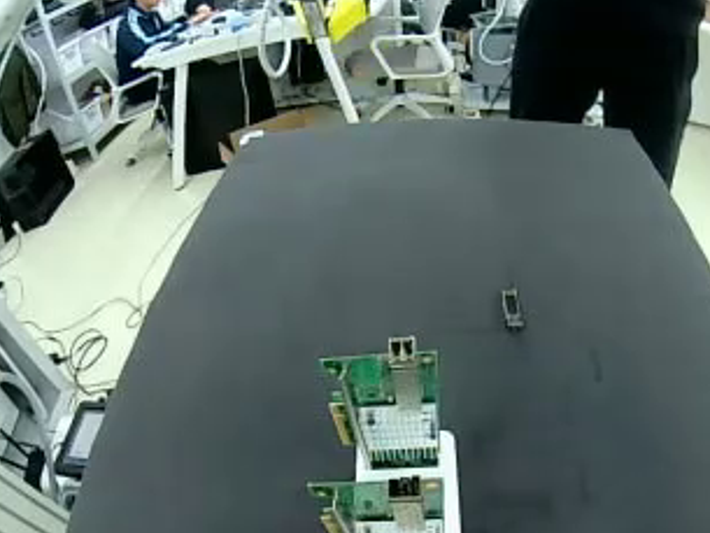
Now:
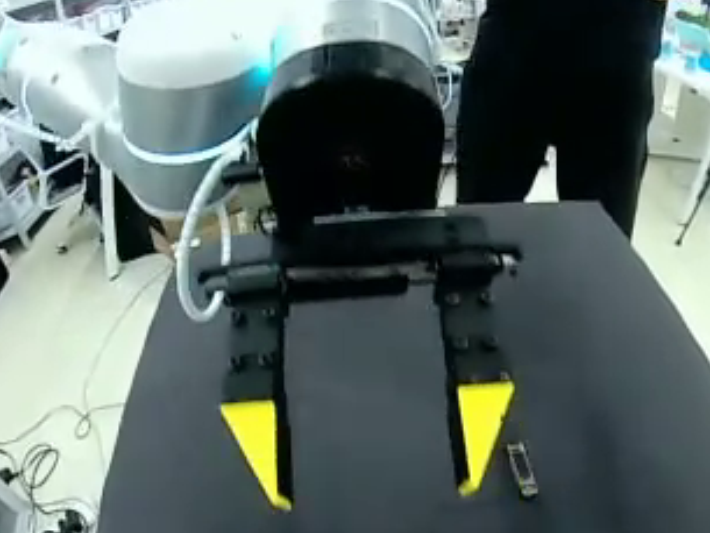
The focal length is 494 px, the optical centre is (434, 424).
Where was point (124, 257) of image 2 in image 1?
[191, 170]
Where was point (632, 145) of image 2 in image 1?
[674, 93]
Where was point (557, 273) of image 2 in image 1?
[577, 175]
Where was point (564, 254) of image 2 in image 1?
[588, 159]
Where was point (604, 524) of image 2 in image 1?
[580, 361]
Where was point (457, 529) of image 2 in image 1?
[445, 345]
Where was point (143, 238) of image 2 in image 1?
[211, 155]
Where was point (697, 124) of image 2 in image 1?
out of view
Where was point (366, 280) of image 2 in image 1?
moved
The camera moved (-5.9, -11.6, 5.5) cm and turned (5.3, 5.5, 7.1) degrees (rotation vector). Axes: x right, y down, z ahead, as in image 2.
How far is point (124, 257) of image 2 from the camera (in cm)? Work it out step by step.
Same point in image 1: (191, 170)
Lens distortion: too large to triangulate
Estimated depth ≈ 199.2 cm
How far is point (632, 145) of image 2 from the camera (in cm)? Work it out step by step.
Same point in image 1: (674, 93)
Lens distortion: too large to triangulate
Estimated depth ≈ 87.5 cm
